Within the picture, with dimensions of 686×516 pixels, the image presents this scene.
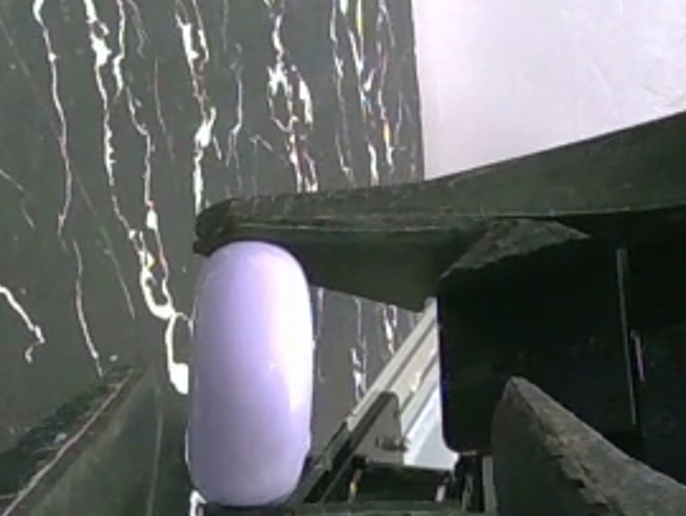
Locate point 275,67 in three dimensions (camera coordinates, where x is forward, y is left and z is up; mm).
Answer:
(501, 34, 95)

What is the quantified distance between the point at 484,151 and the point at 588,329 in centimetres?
56.9

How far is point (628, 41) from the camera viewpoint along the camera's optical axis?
2.339 feet

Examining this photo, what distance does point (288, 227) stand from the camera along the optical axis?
7.39 inches

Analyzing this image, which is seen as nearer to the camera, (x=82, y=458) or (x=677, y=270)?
(x=82, y=458)

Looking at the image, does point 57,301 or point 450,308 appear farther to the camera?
point 57,301

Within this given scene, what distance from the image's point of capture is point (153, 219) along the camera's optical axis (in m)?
0.39

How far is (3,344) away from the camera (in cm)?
30.9

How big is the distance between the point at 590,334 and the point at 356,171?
407 mm

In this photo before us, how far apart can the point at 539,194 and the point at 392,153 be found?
1.619ft

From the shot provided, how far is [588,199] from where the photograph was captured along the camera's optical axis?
19.4cm

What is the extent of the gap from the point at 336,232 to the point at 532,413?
0.244ft

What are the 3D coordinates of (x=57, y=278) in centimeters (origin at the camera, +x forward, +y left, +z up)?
(33.5, 9.6, -0.7)

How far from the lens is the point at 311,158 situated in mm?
547

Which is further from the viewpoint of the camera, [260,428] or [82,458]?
[260,428]

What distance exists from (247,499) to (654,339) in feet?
0.31

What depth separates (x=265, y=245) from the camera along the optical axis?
178mm

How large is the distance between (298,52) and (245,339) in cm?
38.2

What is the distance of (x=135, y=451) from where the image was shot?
130 mm

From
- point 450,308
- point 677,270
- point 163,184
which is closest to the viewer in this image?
point 677,270

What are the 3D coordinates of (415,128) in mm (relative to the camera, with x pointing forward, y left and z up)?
(732, -53, 94)

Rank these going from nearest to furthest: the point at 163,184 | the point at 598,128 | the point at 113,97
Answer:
the point at 113,97
the point at 163,184
the point at 598,128

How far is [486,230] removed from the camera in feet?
0.65
